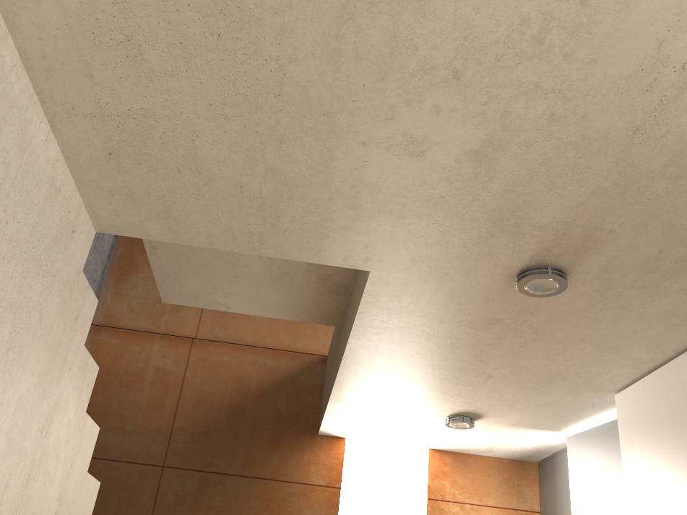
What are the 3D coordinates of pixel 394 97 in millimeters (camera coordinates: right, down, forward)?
(126, -393, 1575)

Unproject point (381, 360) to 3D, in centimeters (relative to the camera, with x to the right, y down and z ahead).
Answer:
(19, 51, 315)

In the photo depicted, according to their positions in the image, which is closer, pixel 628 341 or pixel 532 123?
pixel 532 123

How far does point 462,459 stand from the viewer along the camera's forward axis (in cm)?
456

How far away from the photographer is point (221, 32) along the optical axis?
1.45 metres

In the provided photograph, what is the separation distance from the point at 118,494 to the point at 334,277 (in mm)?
2325

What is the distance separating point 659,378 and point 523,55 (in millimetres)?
1991

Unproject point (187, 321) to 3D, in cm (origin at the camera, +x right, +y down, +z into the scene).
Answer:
(-120, 49, 494)

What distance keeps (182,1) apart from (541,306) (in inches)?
67.7

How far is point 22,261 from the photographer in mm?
1759

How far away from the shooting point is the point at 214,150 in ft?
6.01

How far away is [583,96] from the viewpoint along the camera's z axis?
1.51 metres

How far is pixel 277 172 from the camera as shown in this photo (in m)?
1.89

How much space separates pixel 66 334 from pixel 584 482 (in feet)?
9.52

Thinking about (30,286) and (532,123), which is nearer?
(532,123)

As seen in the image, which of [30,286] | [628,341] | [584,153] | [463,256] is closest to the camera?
[584,153]

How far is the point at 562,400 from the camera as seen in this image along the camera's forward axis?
3394 millimetres

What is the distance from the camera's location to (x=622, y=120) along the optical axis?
1.56 metres

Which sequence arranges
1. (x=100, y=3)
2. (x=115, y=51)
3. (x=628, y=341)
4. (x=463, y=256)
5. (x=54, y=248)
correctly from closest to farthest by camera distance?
(x=100, y=3) → (x=115, y=51) → (x=54, y=248) → (x=463, y=256) → (x=628, y=341)

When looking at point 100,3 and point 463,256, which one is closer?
point 100,3

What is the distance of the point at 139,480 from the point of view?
426 cm

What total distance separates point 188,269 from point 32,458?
1.28m

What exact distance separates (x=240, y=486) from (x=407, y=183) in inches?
123
